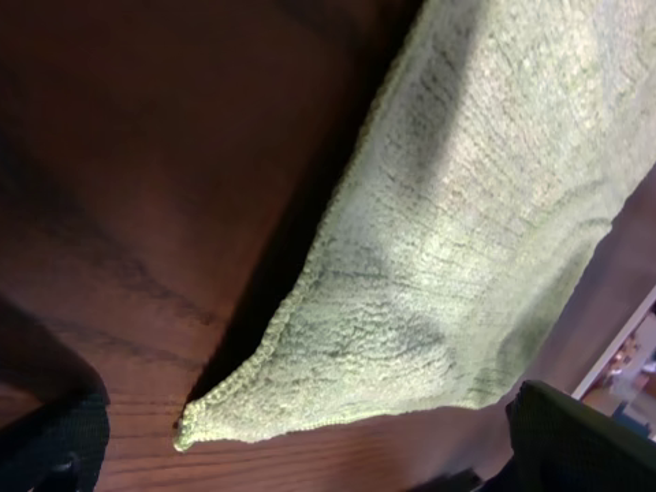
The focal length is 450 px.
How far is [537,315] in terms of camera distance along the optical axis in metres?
0.318

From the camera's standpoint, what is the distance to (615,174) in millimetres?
269

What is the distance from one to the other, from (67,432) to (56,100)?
5.9 centimetres

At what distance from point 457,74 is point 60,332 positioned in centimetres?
11.1

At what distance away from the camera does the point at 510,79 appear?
0.138 meters

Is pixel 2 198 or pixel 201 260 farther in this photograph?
pixel 201 260

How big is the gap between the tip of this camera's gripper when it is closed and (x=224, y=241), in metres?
0.039

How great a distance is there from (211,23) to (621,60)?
0.186 meters

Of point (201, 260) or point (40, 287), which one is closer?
point (40, 287)

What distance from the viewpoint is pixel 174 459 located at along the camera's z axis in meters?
0.128

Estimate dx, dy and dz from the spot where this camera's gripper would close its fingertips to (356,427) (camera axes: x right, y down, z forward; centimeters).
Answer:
(2.0, 5.4, 12.1)

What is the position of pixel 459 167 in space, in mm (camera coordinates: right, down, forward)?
(42, -25, 144)

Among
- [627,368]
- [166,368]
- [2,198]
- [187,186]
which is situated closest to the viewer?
[2,198]

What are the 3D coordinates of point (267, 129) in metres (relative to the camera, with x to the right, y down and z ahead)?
(-0.012, -0.024, 0.089)

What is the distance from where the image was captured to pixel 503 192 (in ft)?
0.575

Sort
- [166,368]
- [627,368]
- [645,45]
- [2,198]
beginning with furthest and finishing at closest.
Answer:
1. [627,368]
2. [645,45]
3. [166,368]
4. [2,198]

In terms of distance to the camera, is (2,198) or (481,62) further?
(481,62)

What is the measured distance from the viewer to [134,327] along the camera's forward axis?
92 mm

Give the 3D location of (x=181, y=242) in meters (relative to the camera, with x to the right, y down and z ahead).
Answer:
(-0.030, -0.001, 0.088)

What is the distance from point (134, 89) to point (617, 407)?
136.1 cm

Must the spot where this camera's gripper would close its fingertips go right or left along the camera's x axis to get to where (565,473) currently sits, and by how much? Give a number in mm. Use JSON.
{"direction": "right", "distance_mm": 45}

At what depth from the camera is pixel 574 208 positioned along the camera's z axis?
0.815ft

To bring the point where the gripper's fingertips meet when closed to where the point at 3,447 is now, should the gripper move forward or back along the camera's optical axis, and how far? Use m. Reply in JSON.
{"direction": "back", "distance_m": 0.030}

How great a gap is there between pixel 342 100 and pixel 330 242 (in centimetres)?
3.4

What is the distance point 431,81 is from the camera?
114 millimetres

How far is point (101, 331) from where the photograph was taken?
0.087m

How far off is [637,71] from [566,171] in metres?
0.053
